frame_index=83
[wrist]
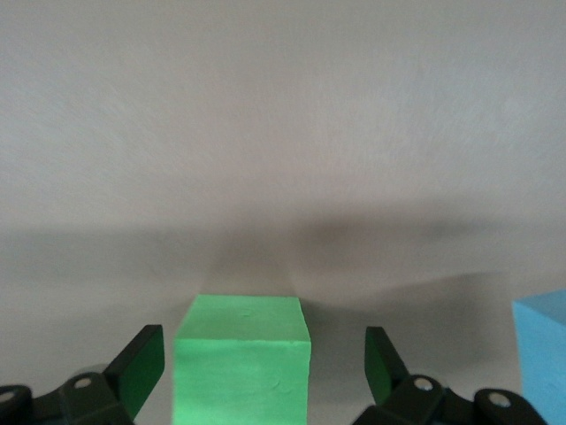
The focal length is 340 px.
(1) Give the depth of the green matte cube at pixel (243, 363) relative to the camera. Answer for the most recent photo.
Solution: 14.1 cm.
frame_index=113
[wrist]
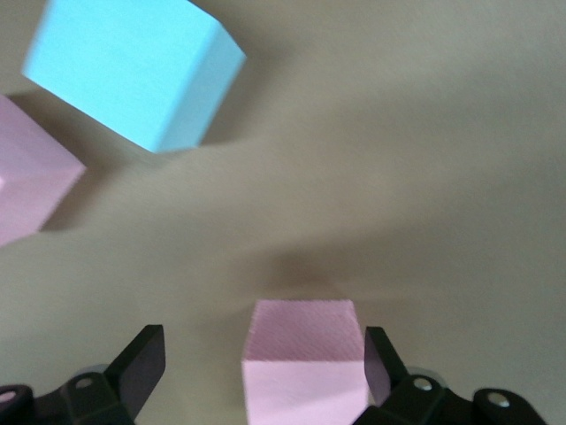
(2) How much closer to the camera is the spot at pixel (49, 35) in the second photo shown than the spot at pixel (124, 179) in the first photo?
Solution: 5.9 cm.
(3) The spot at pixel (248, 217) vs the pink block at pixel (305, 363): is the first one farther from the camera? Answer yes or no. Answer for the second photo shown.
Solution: Yes.
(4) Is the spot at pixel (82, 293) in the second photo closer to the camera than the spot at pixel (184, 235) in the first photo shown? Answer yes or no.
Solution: No.
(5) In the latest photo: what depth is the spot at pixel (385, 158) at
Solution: 19.5 cm.
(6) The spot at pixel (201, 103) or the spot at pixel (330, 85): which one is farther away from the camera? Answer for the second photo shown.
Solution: The spot at pixel (330, 85).
